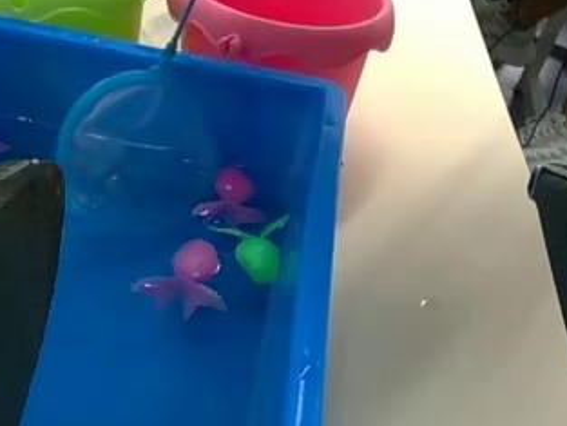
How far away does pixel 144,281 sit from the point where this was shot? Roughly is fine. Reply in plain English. I'd estimate 276 mm.
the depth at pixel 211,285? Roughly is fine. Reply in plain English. That's 280 mm.
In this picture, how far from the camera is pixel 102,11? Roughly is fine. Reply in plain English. I'd estimate 316 mm.
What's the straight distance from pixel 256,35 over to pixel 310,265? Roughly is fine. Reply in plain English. Roughly 136 mm in a straight line.
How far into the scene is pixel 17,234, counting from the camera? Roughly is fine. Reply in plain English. Estimated at 75 mm.
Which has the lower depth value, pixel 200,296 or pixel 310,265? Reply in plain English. Pixel 310,265 sits closer.
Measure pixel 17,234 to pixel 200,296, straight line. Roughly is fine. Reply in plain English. Around 199 mm.
